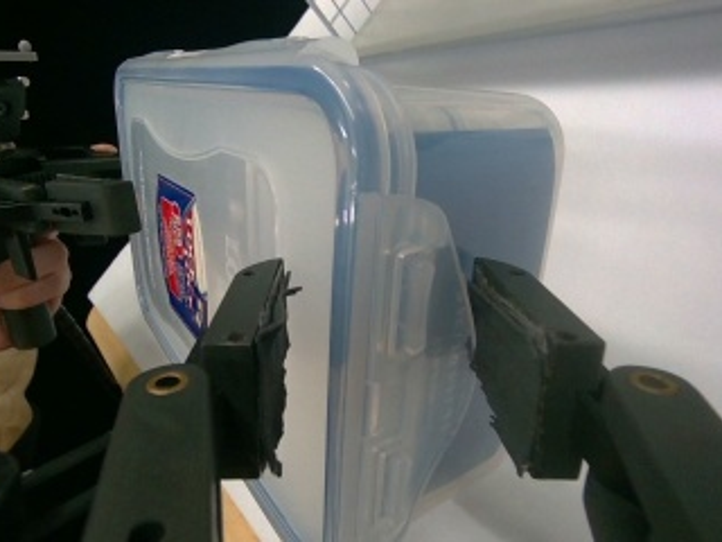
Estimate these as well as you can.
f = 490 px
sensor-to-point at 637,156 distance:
20.5 cm
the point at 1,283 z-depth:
25.5 cm
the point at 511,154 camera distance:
10.2 cm
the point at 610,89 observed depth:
23.3 cm
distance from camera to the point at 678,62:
21.7 cm
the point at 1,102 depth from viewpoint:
24.3 cm
